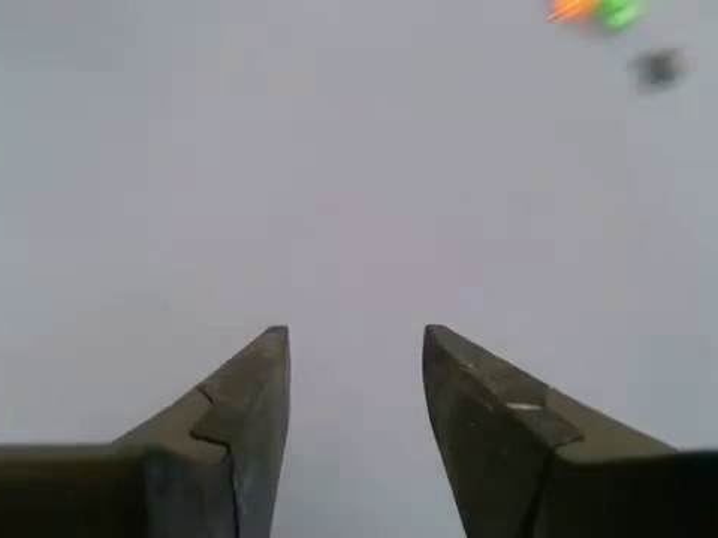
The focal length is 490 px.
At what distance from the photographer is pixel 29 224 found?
250 mm

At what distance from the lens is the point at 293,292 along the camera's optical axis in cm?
26.5

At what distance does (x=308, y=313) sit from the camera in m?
0.26

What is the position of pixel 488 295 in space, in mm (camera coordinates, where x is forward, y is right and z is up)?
(283, 72, -15)

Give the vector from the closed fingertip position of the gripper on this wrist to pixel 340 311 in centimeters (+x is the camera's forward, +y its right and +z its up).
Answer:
(15.7, -1.1, -0.6)

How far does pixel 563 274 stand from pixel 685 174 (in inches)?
4.47

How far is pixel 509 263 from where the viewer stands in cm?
29.0

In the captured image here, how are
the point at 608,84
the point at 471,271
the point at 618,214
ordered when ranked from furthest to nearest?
the point at 608,84, the point at 618,214, the point at 471,271

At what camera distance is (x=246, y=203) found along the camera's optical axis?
0.897 ft

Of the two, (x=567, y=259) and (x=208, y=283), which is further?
(x=567, y=259)

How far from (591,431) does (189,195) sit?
0.25 m

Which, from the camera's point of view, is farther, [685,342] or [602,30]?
[602,30]

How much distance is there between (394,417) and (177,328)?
124 millimetres

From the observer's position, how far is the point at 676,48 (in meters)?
0.35

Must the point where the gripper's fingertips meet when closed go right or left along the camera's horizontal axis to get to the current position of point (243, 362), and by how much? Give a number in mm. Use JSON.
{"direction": "left", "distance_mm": 20}

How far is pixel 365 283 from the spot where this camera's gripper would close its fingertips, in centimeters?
16.4

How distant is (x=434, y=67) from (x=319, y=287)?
164 mm

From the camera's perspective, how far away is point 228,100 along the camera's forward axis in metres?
0.29

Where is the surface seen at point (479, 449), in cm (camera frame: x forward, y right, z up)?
(7.9, 1.9, -2.9)

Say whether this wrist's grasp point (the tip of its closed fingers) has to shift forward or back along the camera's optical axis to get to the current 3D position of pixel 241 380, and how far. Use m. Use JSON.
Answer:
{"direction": "back", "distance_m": 0.035}

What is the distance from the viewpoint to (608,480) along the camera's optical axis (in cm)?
5.1

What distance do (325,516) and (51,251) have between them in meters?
0.20

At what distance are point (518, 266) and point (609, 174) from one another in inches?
3.56

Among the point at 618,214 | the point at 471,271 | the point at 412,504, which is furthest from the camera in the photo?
the point at 618,214

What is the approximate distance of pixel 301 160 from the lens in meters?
0.29

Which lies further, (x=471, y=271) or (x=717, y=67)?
(x=717, y=67)

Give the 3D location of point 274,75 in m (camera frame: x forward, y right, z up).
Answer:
(0.297, -0.053, 0.121)
